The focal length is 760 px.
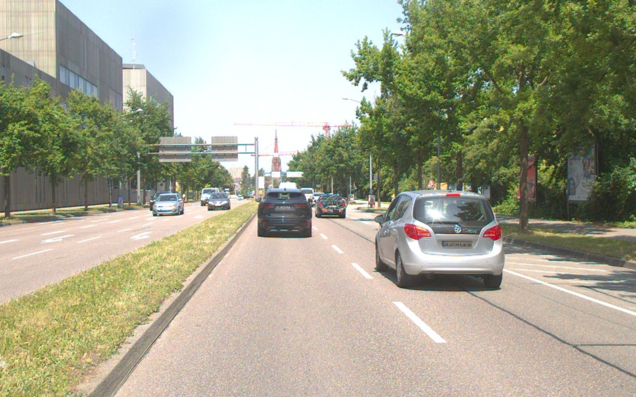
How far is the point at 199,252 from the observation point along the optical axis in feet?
52.5

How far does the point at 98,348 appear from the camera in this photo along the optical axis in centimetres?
634

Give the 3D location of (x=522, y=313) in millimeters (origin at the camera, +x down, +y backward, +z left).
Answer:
(1436, -10050, -2679)

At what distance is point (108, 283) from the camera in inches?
412

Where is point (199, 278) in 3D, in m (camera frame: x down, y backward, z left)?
(1.23, -12.15, 1.91)

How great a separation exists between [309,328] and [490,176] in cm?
4917

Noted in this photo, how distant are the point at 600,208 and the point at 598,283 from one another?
905 inches

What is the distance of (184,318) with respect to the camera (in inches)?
362

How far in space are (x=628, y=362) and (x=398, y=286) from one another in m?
5.65

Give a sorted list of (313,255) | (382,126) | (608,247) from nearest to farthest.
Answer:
(313,255)
(608,247)
(382,126)

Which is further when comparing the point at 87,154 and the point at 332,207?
the point at 87,154

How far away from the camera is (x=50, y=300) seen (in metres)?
8.56

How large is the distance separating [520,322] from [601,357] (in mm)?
2099

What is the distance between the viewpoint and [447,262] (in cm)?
1167

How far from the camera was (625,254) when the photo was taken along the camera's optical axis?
17840mm

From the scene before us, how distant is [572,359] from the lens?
7.28m

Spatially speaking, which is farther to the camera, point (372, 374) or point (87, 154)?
point (87, 154)

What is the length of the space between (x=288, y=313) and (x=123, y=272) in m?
3.55

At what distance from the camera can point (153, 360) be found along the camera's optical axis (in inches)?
272

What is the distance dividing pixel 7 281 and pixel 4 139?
3541 centimetres

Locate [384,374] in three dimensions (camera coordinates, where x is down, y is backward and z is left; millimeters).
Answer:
(1445, -6552, -567)

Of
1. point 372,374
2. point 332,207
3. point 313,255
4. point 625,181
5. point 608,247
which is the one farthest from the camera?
point 332,207

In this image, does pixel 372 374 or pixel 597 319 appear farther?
pixel 597 319
